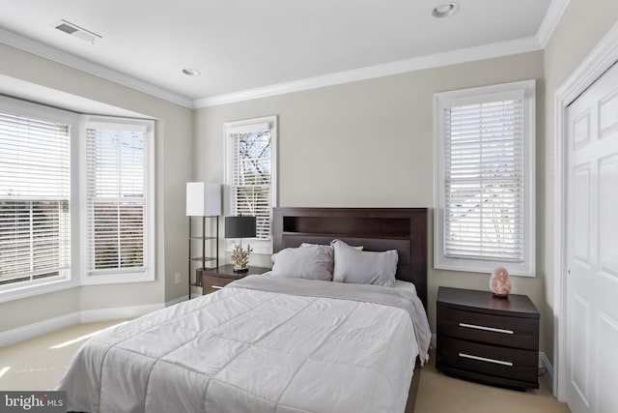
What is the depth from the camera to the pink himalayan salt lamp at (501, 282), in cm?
276.8
